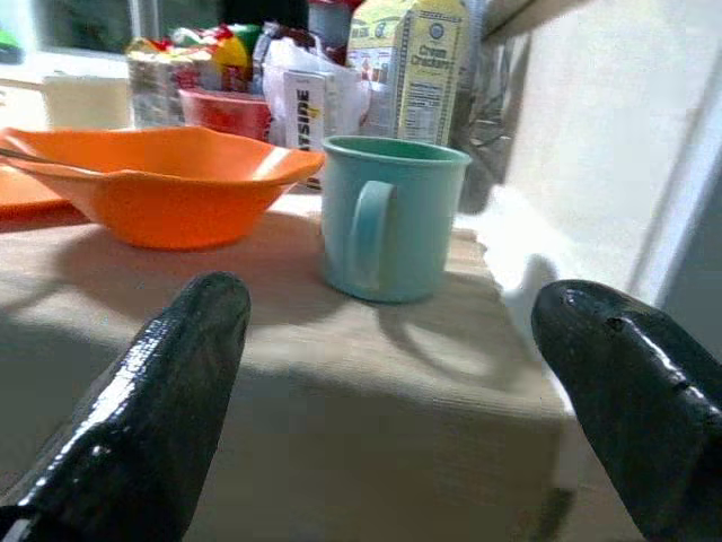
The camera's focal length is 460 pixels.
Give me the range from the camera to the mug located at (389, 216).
21.5 centimetres
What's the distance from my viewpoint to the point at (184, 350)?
6.8 centimetres
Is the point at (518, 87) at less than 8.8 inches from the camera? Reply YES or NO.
NO
